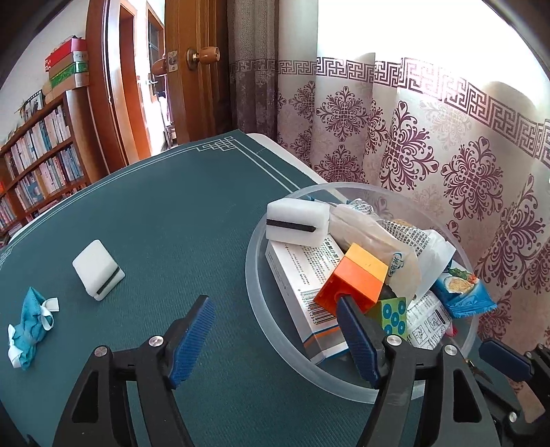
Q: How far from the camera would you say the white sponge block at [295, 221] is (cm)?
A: 15.2 cm
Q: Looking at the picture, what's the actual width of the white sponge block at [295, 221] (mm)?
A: 46 mm
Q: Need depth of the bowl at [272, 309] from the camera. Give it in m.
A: 0.134 m
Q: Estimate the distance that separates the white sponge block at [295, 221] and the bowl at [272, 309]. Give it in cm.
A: 6.4 cm
